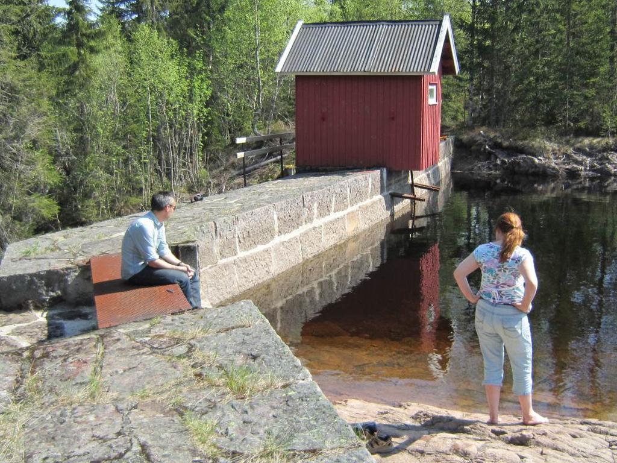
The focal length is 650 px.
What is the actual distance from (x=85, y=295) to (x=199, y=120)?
28.8 m

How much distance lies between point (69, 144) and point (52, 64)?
353cm

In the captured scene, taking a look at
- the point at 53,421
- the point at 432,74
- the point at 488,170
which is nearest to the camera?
the point at 53,421

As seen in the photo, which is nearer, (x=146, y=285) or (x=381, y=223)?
(x=146, y=285)

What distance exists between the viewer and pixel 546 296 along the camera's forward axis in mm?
9430

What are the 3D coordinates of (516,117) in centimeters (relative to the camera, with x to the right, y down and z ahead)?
(951, -522, 2964)

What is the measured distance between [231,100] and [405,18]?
1345 cm

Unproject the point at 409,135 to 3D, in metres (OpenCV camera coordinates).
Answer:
(2.28, -2.18, 14.68)

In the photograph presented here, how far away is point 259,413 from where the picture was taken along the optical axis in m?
3.46

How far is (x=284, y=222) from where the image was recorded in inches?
400

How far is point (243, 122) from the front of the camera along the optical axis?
109 ft

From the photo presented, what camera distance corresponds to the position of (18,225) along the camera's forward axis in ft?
76.4

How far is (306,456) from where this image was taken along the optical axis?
307 cm

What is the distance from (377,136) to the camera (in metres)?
14.9

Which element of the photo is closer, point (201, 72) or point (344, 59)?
point (344, 59)

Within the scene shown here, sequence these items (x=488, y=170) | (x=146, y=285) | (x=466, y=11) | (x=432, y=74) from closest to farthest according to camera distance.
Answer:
(x=146, y=285) → (x=432, y=74) → (x=488, y=170) → (x=466, y=11)

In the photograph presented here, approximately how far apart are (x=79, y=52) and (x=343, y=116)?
1861 cm

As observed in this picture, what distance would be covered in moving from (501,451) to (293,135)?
2336 cm

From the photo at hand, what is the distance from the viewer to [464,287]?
4832 millimetres

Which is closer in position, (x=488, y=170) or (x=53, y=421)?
(x=53, y=421)

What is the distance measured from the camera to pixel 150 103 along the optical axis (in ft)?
102

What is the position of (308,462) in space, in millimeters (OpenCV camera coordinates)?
(-1, 1072, 3010)

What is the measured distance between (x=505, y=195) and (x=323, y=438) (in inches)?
693
